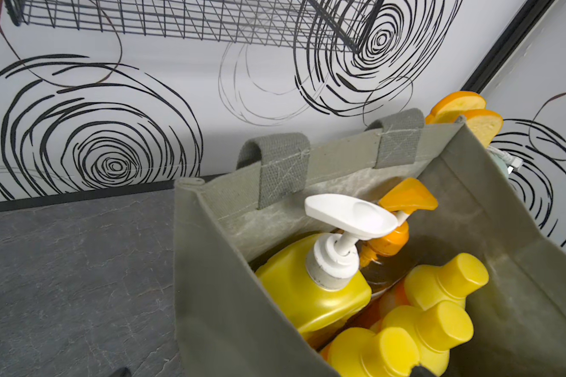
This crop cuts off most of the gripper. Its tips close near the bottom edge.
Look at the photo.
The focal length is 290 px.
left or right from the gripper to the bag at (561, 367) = right
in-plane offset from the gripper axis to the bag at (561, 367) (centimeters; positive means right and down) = 20, 9
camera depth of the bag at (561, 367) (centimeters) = 20
